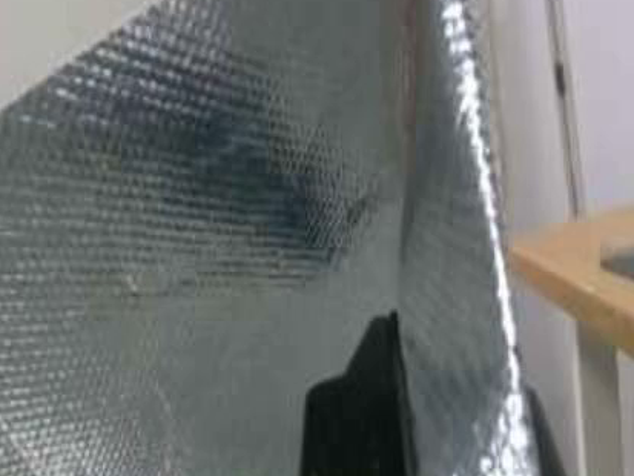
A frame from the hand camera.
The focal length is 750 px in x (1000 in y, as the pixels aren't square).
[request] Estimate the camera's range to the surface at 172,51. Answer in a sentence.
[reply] Relative to the camera, the surface at 172,51 sits at a depth of 15.5 cm.
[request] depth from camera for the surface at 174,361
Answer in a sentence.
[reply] The camera's distance to the surface at 174,361 comes out to 16.6 cm.
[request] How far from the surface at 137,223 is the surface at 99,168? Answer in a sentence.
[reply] The distance separating the surface at 99,168 and the surface at 137,223 is roughly 1.1 cm.
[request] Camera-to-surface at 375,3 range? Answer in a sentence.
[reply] The depth at the surface at 375,3 is 15.1 cm.
